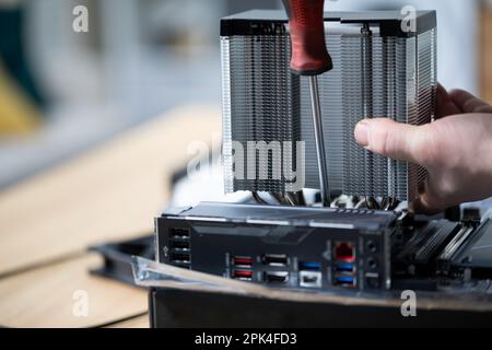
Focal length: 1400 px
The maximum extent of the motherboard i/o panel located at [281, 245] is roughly fifteen centimetres.
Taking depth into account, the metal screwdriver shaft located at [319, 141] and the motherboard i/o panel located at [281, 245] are nine centimetres apart.
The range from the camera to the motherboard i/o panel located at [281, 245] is ninety-two centimetres.
